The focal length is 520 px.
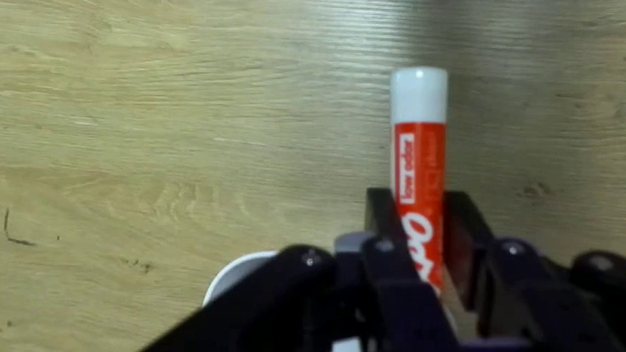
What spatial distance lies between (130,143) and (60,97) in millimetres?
75

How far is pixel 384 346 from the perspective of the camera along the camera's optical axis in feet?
0.298

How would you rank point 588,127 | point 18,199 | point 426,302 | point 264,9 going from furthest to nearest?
point 18,199 → point 264,9 → point 588,127 → point 426,302

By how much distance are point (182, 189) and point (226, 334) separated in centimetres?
34.1

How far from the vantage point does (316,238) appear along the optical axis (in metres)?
0.409

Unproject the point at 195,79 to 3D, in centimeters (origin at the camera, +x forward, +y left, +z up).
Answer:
(42.3, 9.6, 7.8)

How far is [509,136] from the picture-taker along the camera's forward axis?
1.261 ft

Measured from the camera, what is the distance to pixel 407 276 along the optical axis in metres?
0.118

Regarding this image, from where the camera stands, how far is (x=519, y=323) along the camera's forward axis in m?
0.102

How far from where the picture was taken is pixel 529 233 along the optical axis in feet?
1.256

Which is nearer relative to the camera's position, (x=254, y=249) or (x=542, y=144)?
(x=542, y=144)

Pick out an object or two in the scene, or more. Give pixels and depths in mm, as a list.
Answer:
- marker (420, 154): 165 mm

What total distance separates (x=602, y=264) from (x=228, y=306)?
85 mm

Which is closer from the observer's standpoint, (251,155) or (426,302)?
(426,302)

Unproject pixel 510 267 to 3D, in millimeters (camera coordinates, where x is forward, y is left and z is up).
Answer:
(122, -46, -21)

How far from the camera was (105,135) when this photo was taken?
43.8 centimetres

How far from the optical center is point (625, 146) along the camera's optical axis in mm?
371

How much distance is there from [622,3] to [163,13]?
1.134 feet
